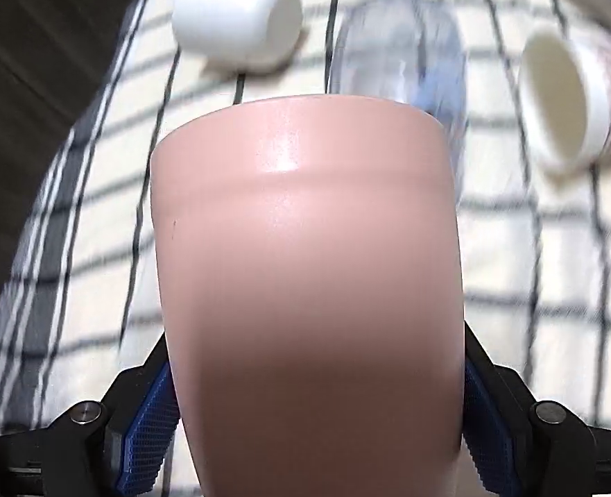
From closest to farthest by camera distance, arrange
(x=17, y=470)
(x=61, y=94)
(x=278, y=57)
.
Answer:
(x=17, y=470), (x=278, y=57), (x=61, y=94)

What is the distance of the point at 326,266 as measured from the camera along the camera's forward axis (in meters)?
0.072

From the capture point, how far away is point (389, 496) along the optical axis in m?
0.076

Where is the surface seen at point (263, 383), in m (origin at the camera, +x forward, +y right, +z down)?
(0.075, -0.008, 0.025)

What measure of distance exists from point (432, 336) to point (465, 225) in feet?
0.456

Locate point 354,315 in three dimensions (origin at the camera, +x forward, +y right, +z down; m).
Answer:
(0.073, 0.008, 0.012)

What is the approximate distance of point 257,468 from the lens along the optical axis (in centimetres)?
7.7

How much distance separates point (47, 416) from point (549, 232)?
0.303m

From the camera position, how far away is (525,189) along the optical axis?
7.86 inches

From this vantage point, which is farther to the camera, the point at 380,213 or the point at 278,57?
the point at 278,57

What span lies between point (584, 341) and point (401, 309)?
15.4 centimetres

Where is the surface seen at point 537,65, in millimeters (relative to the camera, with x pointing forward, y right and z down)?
(184, 121, -93)

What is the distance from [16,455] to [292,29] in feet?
0.840

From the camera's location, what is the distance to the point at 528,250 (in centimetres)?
19.0

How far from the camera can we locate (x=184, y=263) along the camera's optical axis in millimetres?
81

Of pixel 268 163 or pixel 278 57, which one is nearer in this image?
pixel 268 163

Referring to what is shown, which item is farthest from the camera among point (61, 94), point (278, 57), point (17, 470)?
point (61, 94)

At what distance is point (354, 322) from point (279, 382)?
0.056ft

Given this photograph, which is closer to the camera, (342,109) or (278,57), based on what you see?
(342,109)

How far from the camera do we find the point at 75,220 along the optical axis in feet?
0.869

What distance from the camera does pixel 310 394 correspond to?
7.3cm

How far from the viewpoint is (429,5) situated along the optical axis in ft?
0.581
